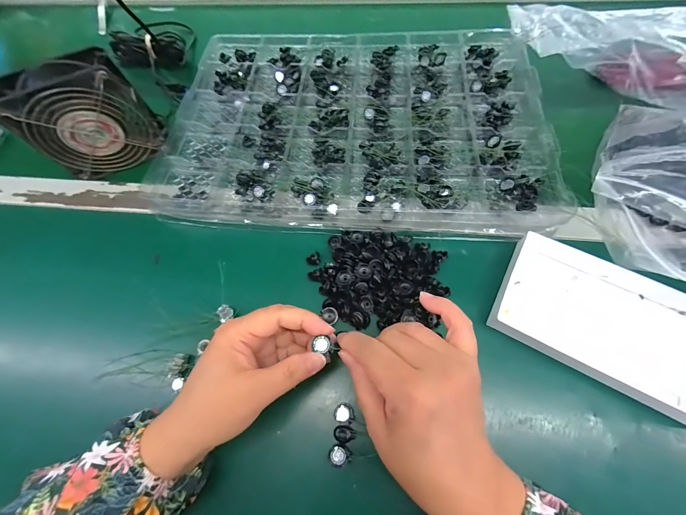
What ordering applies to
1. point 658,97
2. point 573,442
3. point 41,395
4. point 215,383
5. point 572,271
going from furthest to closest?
1. point 41,395
2. point 658,97
3. point 572,271
4. point 573,442
5. point 215,383

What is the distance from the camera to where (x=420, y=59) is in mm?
418

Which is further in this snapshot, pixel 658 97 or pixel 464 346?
pixel 658 97

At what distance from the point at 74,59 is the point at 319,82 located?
26.2 centimetres

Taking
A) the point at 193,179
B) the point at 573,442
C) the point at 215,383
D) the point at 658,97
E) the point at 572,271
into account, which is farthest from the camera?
the point at 658,97

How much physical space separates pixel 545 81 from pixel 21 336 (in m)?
0.888

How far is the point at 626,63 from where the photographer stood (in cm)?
38.2

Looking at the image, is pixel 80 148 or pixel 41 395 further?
pixel 41 395

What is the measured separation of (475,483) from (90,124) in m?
0.481

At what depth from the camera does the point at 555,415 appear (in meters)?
0.251

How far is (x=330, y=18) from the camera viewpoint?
1.716 feet

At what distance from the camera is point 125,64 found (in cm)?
51.0

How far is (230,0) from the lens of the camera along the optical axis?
0.547 metres

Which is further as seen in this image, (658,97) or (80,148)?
(658,97)

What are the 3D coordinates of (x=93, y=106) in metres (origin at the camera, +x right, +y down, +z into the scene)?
(-0.271, -0.163, 0.325)

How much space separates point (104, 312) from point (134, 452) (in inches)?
18.38

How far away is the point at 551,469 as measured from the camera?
238 mm

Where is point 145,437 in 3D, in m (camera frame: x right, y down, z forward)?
(-0.129, 0.118, 0.196)

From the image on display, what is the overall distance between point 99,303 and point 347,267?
0.504 meters

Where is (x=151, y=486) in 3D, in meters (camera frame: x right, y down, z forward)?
(-0.121, 0.144, 0.189)

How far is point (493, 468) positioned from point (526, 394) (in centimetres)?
10.8

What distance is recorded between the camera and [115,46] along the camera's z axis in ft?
1.597

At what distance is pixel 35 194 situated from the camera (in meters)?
0.383
